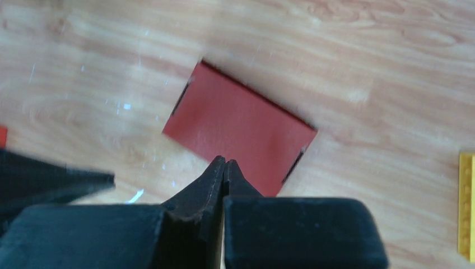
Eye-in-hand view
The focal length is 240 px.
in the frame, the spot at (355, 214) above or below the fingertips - below
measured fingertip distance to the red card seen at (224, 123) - 8.9 cm
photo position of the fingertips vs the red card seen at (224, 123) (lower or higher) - lower
